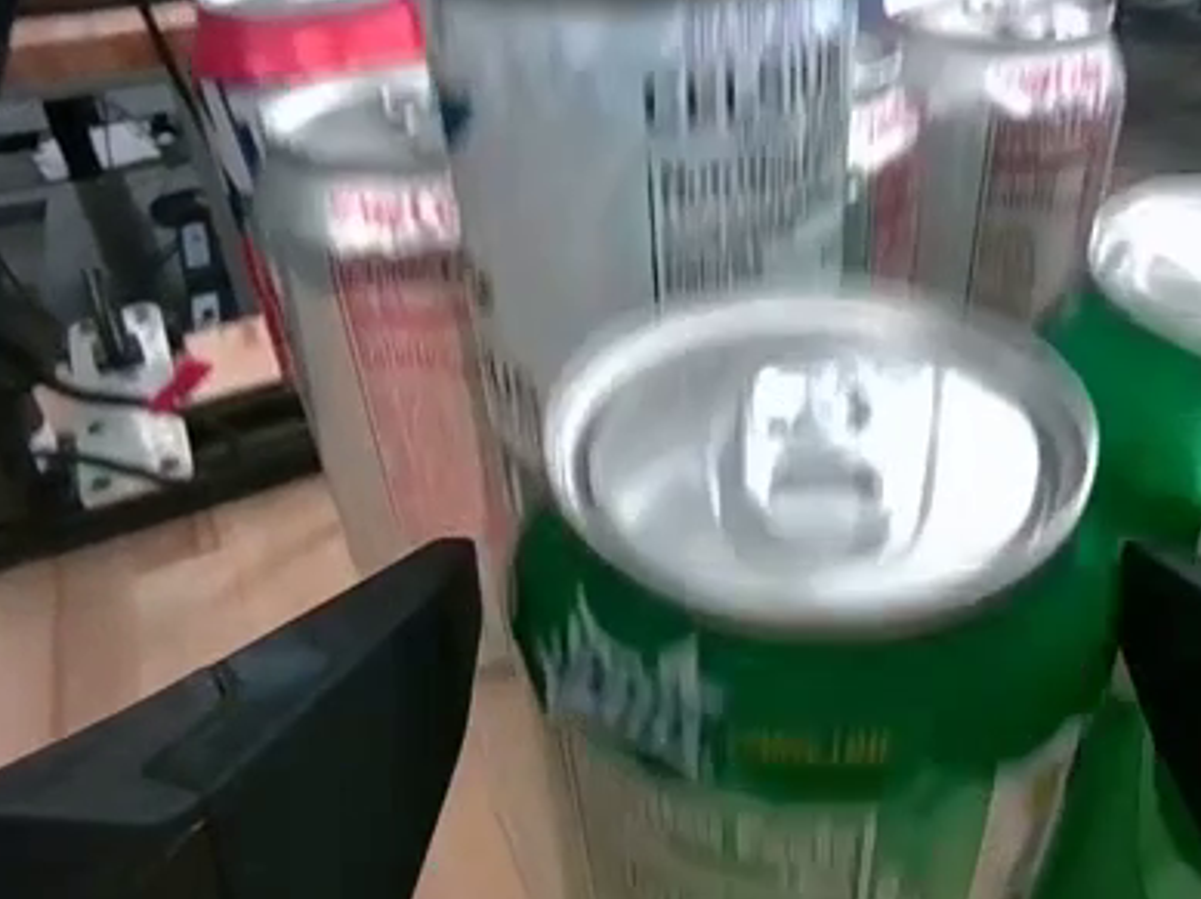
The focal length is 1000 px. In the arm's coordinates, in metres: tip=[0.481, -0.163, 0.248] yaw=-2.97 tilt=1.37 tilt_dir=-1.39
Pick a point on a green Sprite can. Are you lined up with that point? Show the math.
Green Sprite can: pixel (813, 644)
Going straight down, the gripper lands at: (823, 588)
Offset right in the image ≈ -0.003 m
Offset up in the image ≈ -0.025 m
Image right, in the arm's axes = (cos(yaw), sin(yaw)) = (cos(-2.97), sin(-2.97)) = (-0.985, -0.171)
Image up, in the arm's axes = (-sin(yaw), cos(yaw)) = (0.171, -0.985)
Move = offset right × image right + offset up × image up = -0.003 × (-0.985, -0.171) + (-0.025) × (0.171, -0.985) = (-0.001, 0.025) m
New position = tip + move = (0.481, -0.163) + (-0.001, 0.025) = (0.480, -0.138) m
Length of the move = √((-0.001)² + 0.025²) = 0.025 m
Lined up (within 0.02 m)? 0.025 ≥ 0.02, so no
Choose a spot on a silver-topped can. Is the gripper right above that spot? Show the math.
Silver-topped can: pixel (1004, 29)
Going straight down, the gripper lands at: (823, 588)
Offset right in the image ≈ 0.051 m
Offset up in the image ≈ 0.148 m
Image right, in the arm's axes = (cos(yaw), sin(yaw)) = (cos(-2.97), sin(-2.97)) = (-0.985, -0.171)
Image up, in the arm's axes = (-sin(yaw), cos(yaw)) = (0.171, -0.985)
Move = offset right × image right + offset up × image up = 0.051 × (-0.985, -0.171) + 0.148 × (0.171, -0.985) = (-0.025, -0.155) m
New position = tip + move = (0.481, -0.163) + (-0.025, -0.155) = (0.456, -0.318) m
Length of the move = √((-0.025)² + (-0.155)²) = 0.157 m
Lined up (within 0.02 m)? 0.157 ≥ 0.02, so no
